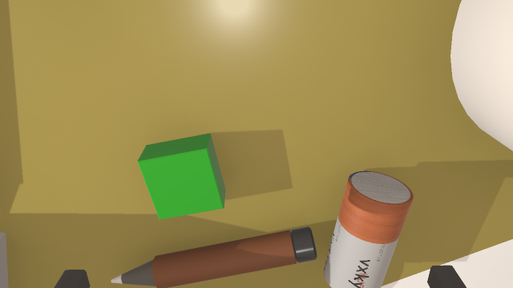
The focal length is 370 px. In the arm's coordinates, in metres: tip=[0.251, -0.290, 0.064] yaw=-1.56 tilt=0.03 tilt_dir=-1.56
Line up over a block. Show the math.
Block: at (183, 176)
Where the gripper would land: (253, 172)
Gap right in the picture ≈ -0.028 m
Gap up in the picture ≈ 0.008 m
Picture right, in the arm's axes = (cos(yaw), sin(yaw)) = (cos(-1.56), sin(-1.56)) = (0.011, -1.000)
Picture up, in the arm's axes = (-sin(yaw), cos(yaw)) = (1.000, 0.011)
Move = gap right · picture right + gap up · picture up = -0.028 · (0.011, -1.000) + 0.008 · (1.000, 0.011) = (0.008, 0.028) m
Goal = tip + move = (0.251, -0.290) + (0.008, 0.028) = (0.259, -0.262) m
Distance to move = √(0.008² + 0.028²) = 0.029 m
Lined up already (within 0.02 m)? 0.029 ≥ 0.02, so no
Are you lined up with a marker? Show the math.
Marker: at (224, 259)
Where the gripper would land: (253, 172)
Gap right in the picture ≈ -0.014 m
Gap up in the picture ≈ -0.036 m
Picture right, in the arm's axes = (cos(yaw), sin(yaw)) = (cos(-1.56), sin(-1.56)) = (0.011, -1.000)
Picture up, in the arm's axes = (-sin(yaw), cos(yaw)) = (1.000, 0.011)
Move = gap right · picture right + gap up · picture up = -0.014 · (0.011, -1.000) + (-0.036) · (1.000, 0.011) = (-0.036, 0.014) m
Goal = tip + move = (0.251, -0.290) + (-0.036, 0.014) = (0.215, -0.276) m
Distance to move = √((-0.036)² + 0.014²) = 0.039 m
Lined up (within 0.02 m)? 0.039 ≥ 0.02, so no
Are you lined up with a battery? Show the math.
Battery: at (366, 230)
Where the gripper would land: (253, 172)
Gap right in the picture ≈ 0.043 m
Gap up in the picture ≈ -0.013 m
Picture right, in the arm's axes = (cos(yaw), sin(yaw)) = (cos(-1.56), sin(-1.56)) = (0.011, -1.000)
Picture up, in the arm's axes = (-sin(yaw), cos(yaw)) = (1.000, 0.011)
Move = gap right · picture right + gap up · picture up = 0.043 · (0.011, -1.000) + (-0.013) · (1.000, 0.011) = (-0.013, -0.043) m
Goal = tip + move = (0.251, -0.290) + (-0.013, -0.043) = (0.238, -0.333) m
Distance to move = √((-0.013)² + (-0.043)²) = 0.045 m
Lined up (within 0.02 m)? 0.045 ≥ 0.02, so no
